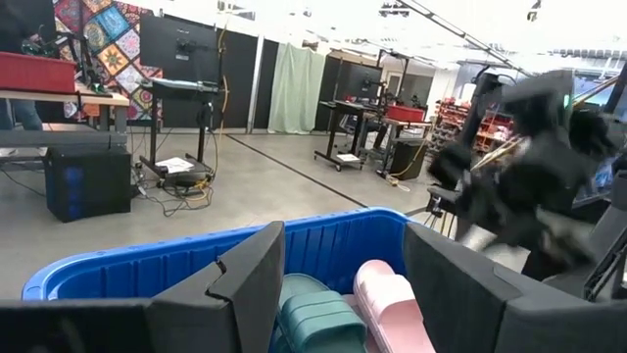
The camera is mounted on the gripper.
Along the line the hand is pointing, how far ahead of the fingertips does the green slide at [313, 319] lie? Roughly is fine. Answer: 0.23 metres
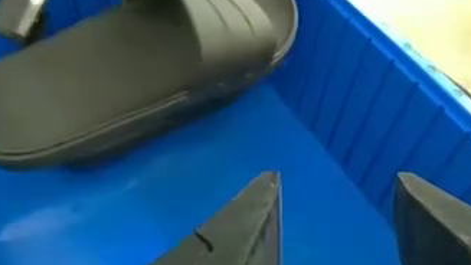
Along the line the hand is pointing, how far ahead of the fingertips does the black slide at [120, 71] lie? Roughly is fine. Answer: 0.23 metres
